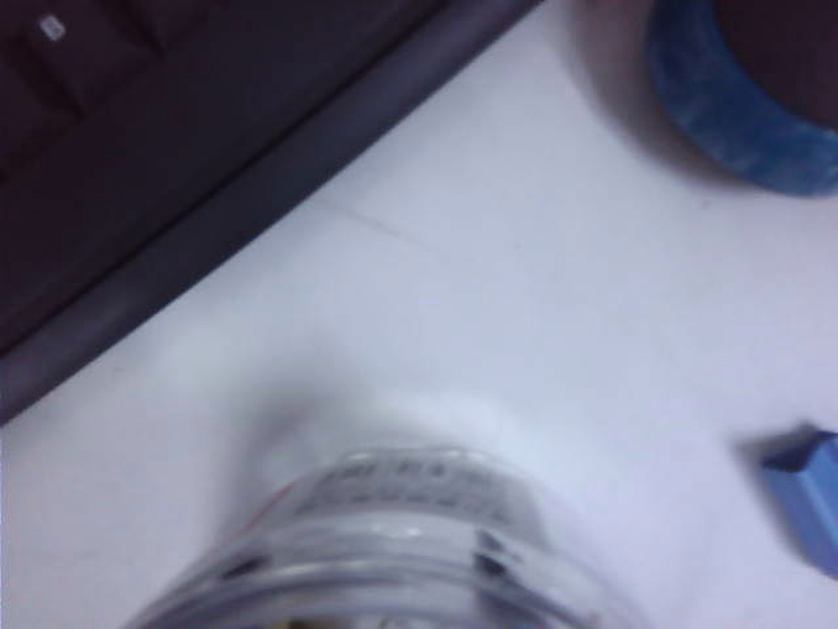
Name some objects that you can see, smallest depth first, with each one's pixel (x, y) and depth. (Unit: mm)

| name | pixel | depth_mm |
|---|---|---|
| blue plastic object | [703, 88] | 104 |
| black keyboard | [143, 143] | 108 |
| blue plastic object | [803, 477] | 114 |

